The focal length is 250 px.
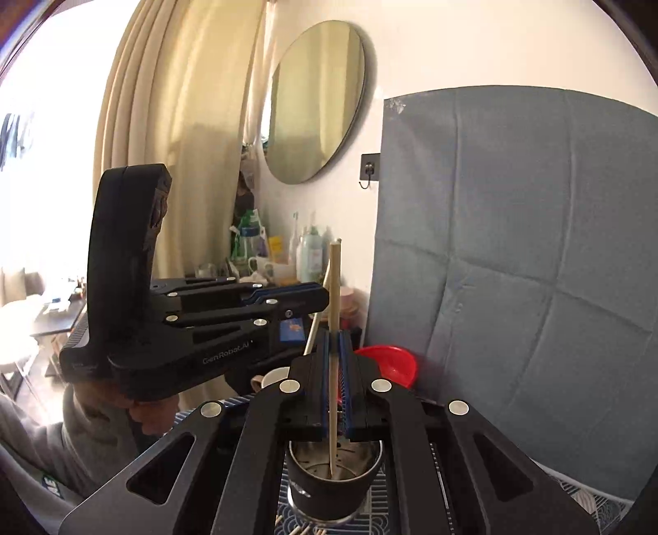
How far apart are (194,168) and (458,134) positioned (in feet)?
2.873

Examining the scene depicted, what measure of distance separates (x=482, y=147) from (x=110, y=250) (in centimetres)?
45.0

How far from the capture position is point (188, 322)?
4.43 inches

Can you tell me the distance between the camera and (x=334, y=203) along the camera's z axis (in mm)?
637

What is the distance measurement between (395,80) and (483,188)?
0.304m

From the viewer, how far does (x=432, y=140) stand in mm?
382

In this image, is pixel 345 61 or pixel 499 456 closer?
pixel 499 456

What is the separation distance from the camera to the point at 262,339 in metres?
0.122

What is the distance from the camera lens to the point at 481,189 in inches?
12.97

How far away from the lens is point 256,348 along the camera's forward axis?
11.9 centimetres

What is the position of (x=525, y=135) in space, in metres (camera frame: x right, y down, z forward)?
(0.292, -0.204, 0.245)

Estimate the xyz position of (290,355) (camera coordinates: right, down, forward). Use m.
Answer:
(-0.079, 0.171, 0.508)

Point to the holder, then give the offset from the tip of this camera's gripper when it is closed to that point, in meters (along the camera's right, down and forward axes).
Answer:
[329, 486], offset (0.000, 0.160, 0.045)

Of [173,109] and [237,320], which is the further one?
[173,109]

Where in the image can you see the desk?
(376, 506)

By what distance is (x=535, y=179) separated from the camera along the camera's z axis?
0.252m

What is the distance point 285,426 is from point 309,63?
0.890 meters

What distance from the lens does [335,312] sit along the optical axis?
0.387 ft

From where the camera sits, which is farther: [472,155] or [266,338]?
[472,155]
